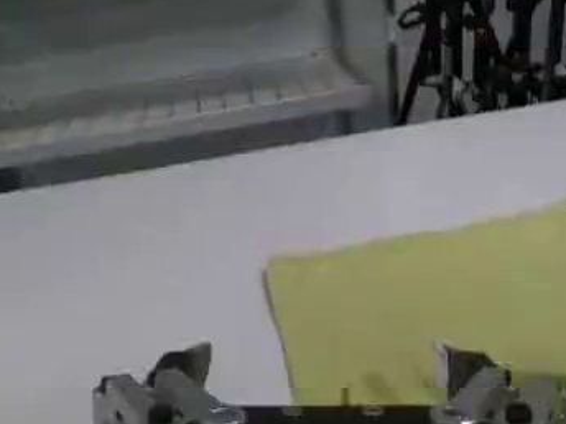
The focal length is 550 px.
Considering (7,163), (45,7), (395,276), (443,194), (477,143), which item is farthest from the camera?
(45,7)

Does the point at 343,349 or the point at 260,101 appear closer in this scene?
the point at 343,349

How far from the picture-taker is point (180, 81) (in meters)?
1.370

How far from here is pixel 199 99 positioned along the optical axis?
121.6cm

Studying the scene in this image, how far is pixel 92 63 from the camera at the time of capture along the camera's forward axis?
138.1 cm

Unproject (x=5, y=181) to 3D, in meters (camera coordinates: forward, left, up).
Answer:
(1.416, 0.720, 0.079)

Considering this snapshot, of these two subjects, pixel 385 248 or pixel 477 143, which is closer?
pixel 385 248

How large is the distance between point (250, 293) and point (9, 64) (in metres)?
1.232

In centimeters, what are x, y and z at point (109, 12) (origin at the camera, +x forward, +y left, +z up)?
(134.0, 42.4, 48.8)

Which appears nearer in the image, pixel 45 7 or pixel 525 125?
pixel 525 125

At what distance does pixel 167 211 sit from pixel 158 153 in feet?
3.068

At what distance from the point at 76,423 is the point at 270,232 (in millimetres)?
231

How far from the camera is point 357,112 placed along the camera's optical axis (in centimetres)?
125.3

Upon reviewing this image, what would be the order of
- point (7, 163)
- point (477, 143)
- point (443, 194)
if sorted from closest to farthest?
point (443, 194) → point (477, 143) → point (7, 163)

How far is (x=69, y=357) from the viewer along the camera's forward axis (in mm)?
361

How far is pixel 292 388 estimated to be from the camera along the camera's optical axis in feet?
1.021

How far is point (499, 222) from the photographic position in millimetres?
445

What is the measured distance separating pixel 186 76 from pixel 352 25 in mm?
469

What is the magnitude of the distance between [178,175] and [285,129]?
0.829 m

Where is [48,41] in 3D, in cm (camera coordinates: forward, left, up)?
(134.8, 57.7, 41.9)

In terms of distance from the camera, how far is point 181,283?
0.426 metres

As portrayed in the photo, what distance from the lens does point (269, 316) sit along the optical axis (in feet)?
1.230

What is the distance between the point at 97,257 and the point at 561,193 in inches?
16.39
